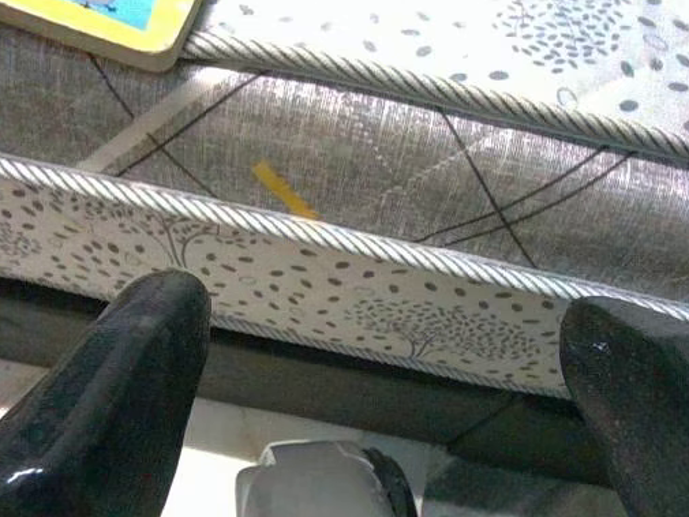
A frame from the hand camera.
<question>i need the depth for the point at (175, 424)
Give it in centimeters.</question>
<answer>~8.3cm.</answer>
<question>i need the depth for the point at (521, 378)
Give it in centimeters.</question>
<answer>~34.2cm.</answer>
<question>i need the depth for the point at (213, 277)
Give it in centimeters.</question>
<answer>~29.8cm.</answer>
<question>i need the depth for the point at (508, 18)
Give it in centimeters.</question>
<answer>~23.2cm.</answer>
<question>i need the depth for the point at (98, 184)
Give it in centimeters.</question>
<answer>~24.5cm.</answer>
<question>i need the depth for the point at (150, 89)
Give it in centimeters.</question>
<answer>~21.2cm.</answer>
